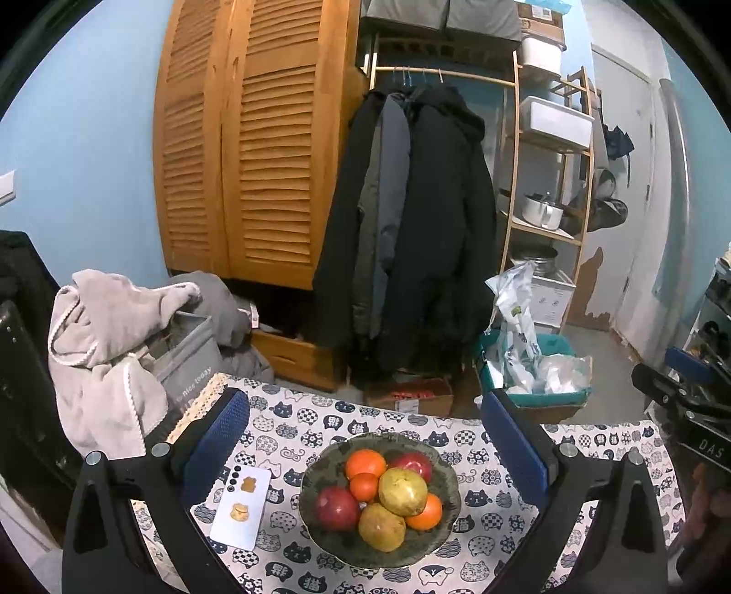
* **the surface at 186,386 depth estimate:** 493mm.
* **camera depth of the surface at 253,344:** 1007mm.
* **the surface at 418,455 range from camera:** 390mm.
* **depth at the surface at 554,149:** 748mm.
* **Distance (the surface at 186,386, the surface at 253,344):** 517mm.
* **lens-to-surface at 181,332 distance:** 595mm.
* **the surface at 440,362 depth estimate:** 913mm.
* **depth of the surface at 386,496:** 303mm.
